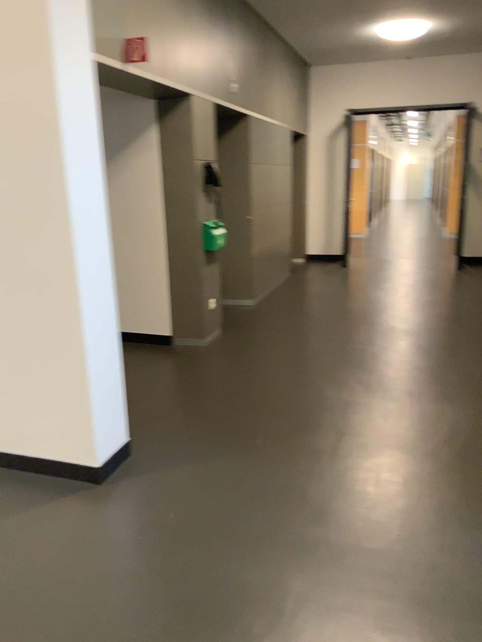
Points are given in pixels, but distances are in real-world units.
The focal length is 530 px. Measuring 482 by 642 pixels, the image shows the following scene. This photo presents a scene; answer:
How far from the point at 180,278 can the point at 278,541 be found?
9.31 feet

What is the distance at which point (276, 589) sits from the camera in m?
1.92

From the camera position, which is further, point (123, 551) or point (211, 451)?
point (211, 451)

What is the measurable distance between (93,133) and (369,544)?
213 cm

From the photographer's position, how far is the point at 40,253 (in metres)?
2.40

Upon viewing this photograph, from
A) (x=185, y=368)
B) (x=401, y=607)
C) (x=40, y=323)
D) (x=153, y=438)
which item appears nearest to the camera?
(x=401, y=607)

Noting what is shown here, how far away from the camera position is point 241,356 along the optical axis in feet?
14.6

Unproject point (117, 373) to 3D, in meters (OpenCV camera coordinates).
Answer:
(-0.66, 0.29, 2.83)

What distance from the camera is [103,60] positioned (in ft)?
9.94

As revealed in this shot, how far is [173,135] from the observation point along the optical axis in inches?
169

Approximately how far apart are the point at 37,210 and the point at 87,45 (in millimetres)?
761

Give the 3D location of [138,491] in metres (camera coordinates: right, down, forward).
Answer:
(-0.50, 0.83, 2.55)

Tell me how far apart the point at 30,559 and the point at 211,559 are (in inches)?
28.2

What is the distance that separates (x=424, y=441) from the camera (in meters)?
2.95

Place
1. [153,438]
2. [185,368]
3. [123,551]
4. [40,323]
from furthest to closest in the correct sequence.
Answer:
[185,368] > [153,438] > [40,323] > [123,551]

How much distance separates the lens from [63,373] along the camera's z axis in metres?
2.54

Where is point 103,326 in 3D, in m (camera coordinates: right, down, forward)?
(-0.68, 0.03, 2.62)

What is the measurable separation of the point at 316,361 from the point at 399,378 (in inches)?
27.0

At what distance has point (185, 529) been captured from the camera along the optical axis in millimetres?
2264

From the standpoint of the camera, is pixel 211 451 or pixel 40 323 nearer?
pixel 40 323

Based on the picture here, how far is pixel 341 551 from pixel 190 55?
12.1 feet

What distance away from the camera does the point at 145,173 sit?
4.47 metres

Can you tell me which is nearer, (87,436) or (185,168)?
(87,436)
